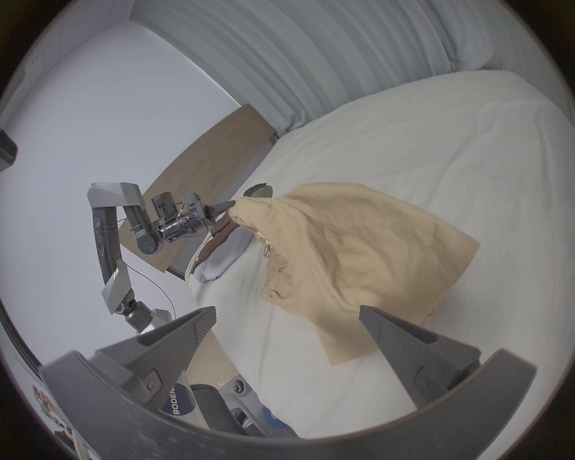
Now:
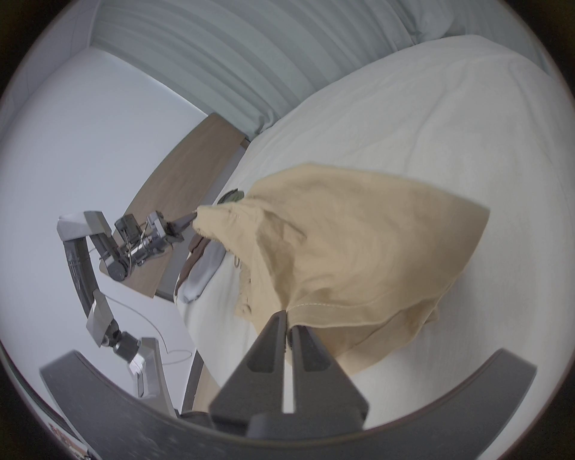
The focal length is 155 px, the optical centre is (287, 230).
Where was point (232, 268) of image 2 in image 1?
[259, 256]
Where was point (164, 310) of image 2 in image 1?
[176, 285]
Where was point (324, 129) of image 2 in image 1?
[360, 144]
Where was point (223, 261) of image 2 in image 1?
[247, 249]
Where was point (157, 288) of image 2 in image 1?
[170, 264]
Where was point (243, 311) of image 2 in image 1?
[270, 296]
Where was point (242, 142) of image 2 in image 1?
[270, 137]
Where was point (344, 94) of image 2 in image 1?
[380, 112]
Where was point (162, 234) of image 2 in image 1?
[201, 216]
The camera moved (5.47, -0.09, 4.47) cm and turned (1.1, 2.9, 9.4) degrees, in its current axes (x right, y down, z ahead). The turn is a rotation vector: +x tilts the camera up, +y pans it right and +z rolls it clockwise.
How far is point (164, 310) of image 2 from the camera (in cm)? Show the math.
Same point in image 1: (176, 285)
Lens distortion: too large to triangulate
Estimated depth ~ 75.4 cm
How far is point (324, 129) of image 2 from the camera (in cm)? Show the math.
Same point in image 1: (360, 144)
Lens distortion: too large to triangulate
Estimated depth ~ 41.6 cm
